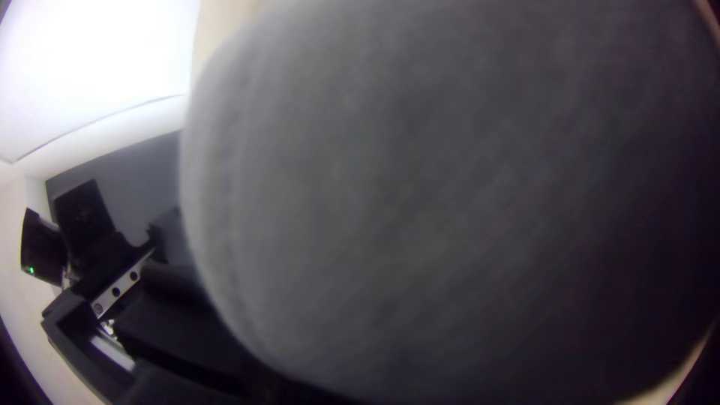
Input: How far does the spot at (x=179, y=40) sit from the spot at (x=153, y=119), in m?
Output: 0.763 m
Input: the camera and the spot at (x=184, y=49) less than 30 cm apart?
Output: no
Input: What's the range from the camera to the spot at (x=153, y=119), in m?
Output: 1.089 m
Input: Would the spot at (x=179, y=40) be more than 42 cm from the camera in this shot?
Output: yes
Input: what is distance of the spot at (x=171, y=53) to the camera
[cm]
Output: 65.0 cm
